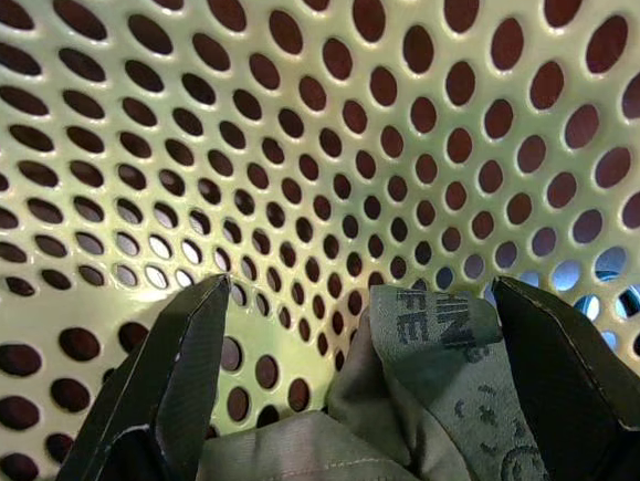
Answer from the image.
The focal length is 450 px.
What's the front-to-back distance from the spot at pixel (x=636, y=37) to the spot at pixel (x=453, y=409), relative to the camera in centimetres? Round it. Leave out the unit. 5
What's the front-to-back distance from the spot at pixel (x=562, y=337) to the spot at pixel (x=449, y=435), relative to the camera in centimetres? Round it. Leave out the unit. 5
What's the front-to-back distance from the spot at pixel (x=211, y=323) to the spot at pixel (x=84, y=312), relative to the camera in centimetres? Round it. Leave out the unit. 2
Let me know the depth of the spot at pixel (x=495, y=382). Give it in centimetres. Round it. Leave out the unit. 12
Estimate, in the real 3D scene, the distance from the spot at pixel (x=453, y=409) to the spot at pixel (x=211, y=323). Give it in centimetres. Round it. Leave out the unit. 7
